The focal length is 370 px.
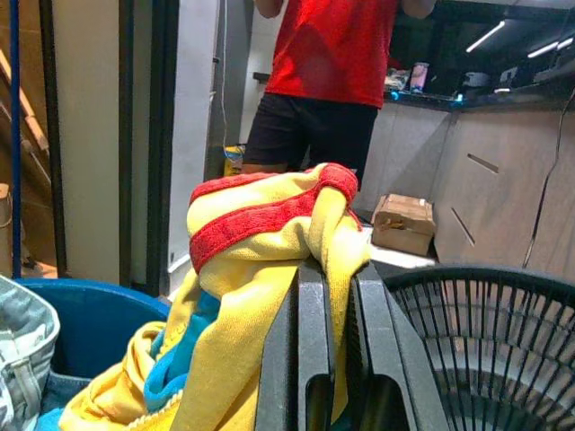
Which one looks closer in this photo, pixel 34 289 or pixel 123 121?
pixel 34 289

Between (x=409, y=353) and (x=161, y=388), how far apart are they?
133mm

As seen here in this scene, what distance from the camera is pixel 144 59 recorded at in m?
0.929

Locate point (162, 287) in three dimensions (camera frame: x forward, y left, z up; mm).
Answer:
(1151, 399, -245)

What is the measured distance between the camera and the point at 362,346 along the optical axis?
72 millimetres

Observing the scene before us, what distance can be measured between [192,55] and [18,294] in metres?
0.918

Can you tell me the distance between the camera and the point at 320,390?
0.218ft

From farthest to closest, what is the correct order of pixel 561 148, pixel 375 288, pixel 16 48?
pixel 16 48, pixel 561 148, pixel 375 288

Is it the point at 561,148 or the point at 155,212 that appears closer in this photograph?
the point at 561,148

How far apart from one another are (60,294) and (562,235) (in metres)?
0.758

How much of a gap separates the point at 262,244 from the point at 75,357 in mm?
328

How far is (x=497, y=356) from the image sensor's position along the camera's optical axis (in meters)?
0.285

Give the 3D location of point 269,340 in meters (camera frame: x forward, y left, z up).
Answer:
(0.072, 0.004, -0.026)

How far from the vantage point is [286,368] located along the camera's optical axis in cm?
6.7

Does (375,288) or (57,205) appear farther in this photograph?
(57,205)

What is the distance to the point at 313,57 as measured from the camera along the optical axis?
96.7 cm

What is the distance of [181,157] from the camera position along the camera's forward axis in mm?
1112

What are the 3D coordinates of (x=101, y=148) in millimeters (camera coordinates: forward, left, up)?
(955, 494, 165)

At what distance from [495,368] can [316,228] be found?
0.895 feet

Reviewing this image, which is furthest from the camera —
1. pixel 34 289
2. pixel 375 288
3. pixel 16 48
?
pixel 16 48

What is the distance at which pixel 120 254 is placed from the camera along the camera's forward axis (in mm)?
994

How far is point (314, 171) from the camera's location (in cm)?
11.6

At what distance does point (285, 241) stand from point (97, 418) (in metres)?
0.207
